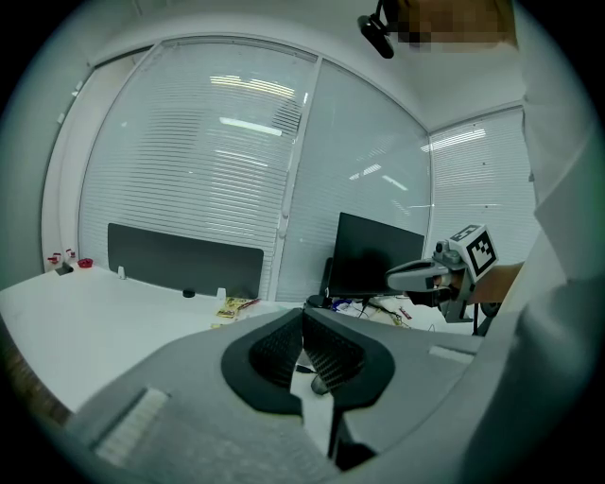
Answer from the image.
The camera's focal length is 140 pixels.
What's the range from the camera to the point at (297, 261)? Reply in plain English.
The depth of the point at (297, 261) is 27.4 in.
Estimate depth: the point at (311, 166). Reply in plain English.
From the lens, the point at (311, 166) is about 26.8 in away.
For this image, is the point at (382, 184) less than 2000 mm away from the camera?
yes
